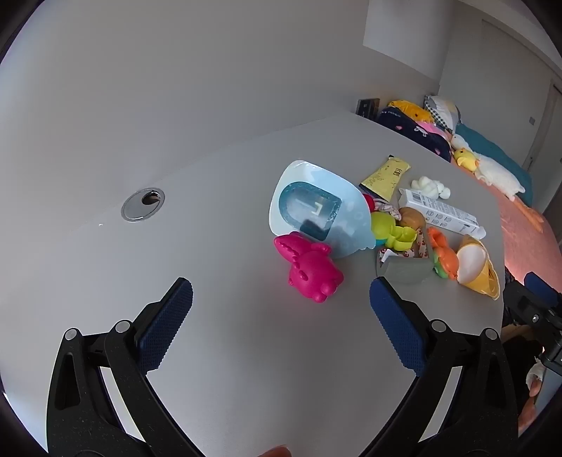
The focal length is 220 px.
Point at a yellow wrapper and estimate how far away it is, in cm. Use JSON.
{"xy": [381, 183], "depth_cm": 27.9}
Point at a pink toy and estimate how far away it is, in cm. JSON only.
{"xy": [313, 273], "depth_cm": 15.5}
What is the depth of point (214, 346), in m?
0.141
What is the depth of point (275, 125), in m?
0.389
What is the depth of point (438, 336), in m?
0.056
